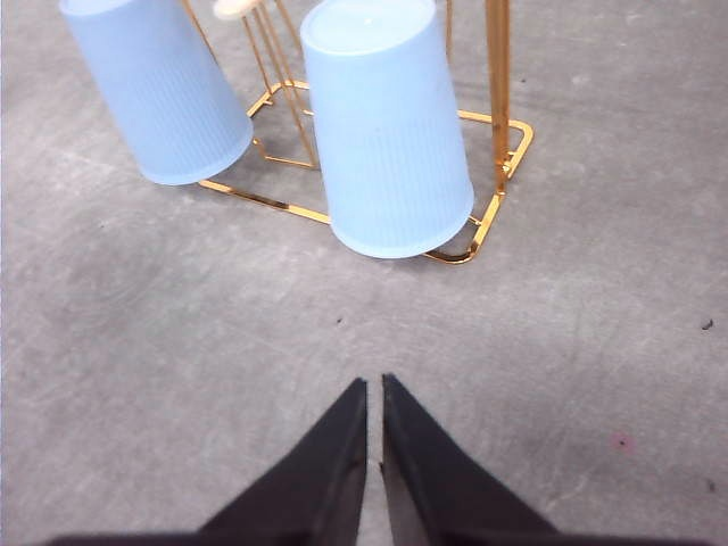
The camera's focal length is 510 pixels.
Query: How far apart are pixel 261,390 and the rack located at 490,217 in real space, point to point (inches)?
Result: 6.8 inches
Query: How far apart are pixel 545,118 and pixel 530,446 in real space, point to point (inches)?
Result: 9.1 inches
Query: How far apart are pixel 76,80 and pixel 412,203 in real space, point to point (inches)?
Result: 18.1 inches
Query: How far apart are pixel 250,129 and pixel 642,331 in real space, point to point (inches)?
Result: 10.7 inches
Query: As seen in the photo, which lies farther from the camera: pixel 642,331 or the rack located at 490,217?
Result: The rack located at 490,217
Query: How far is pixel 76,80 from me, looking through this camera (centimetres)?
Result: 53.0 centimetres
